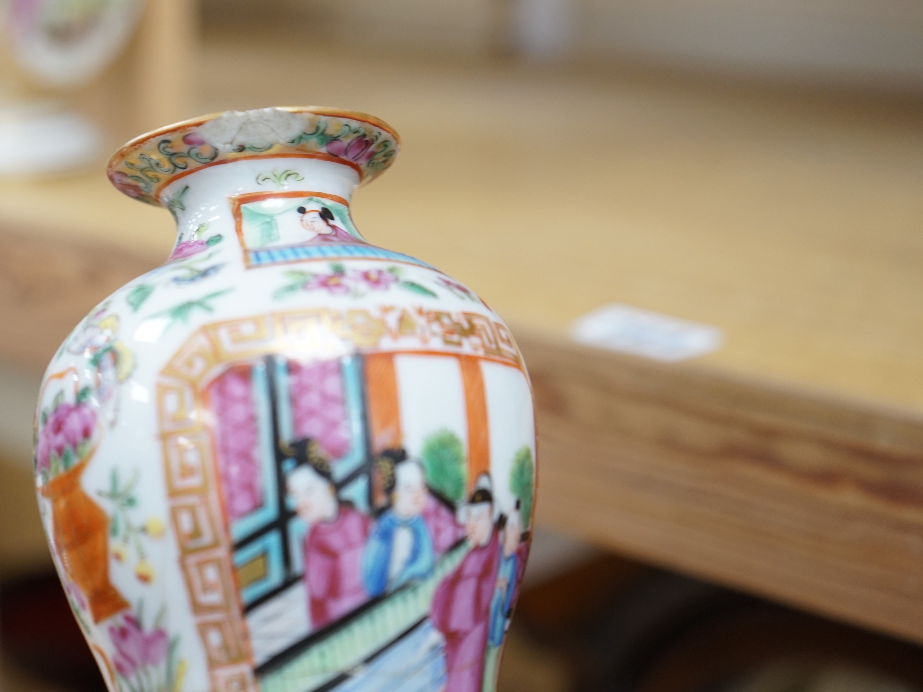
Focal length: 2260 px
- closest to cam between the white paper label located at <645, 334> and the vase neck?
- It looks like the vase neck is nearer.
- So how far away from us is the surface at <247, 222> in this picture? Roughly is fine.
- The camera is 0.46 metres from the surface at <247, 222>.
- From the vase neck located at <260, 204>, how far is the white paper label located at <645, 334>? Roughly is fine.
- Best guess: 0.23 metres.
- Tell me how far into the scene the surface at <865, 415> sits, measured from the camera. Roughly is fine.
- I'd say 0.59 metres.
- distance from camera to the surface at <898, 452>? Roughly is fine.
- The depth is 0.58 metres.
